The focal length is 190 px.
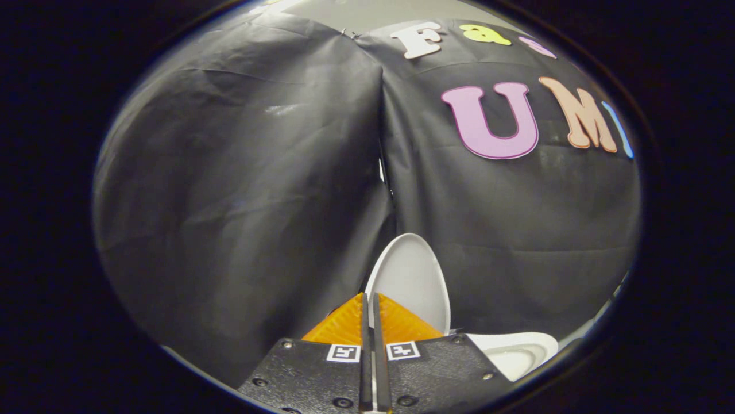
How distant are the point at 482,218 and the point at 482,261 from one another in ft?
0.536

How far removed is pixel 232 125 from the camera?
0.264 m

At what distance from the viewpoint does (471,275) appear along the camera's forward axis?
1.703 feet

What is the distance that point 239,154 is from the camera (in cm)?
27.8

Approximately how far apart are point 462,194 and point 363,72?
24.00 inches

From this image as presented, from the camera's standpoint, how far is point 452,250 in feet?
1.811

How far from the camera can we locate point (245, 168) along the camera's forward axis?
0.282m

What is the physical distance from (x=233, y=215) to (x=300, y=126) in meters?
0.266

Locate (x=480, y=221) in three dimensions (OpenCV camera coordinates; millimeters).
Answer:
(328, 36, 497)

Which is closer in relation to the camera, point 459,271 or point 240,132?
point 240,132

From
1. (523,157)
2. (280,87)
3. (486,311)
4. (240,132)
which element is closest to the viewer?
(240,132)

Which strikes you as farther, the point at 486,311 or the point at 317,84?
the point at 486,311

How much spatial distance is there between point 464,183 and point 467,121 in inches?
9.40

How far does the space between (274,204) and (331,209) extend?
133 mm

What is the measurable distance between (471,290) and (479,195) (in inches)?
14.58

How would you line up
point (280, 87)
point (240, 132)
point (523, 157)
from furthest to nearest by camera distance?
point (523, 157)
point (280, 87)
point (240, 132)

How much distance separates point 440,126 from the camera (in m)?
0.521

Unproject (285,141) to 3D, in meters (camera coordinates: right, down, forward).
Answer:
(-0.186, -0.170, 0.336)

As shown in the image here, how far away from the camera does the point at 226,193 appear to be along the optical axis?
25.2cm

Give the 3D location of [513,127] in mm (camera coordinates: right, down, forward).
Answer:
(439, -298, 385)

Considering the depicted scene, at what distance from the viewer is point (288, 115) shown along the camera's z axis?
1.145ft

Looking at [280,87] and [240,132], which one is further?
[280,87]

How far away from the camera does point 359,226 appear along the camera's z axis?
47.5 centimetres
